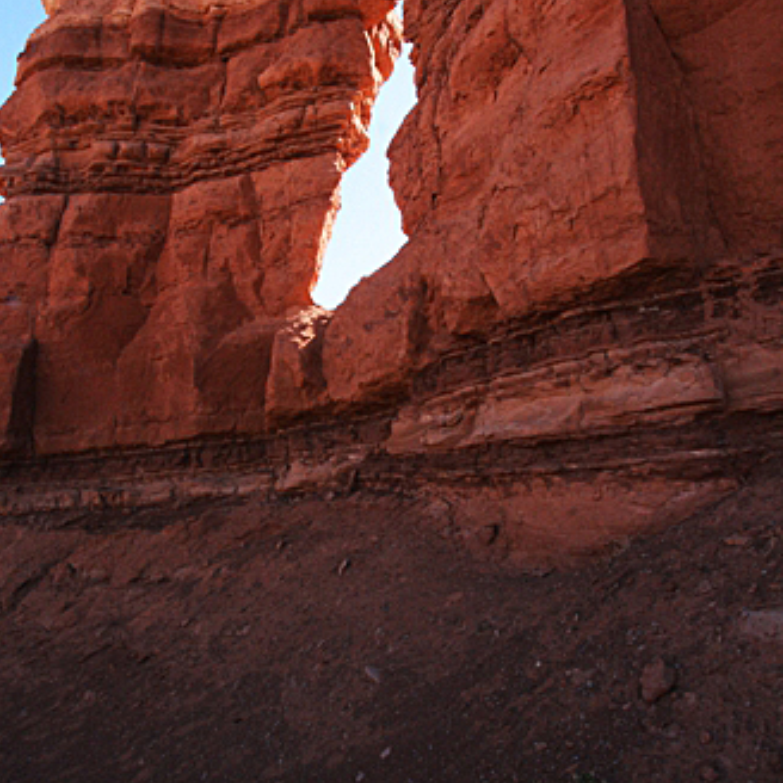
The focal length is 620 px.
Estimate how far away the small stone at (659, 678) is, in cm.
315.8
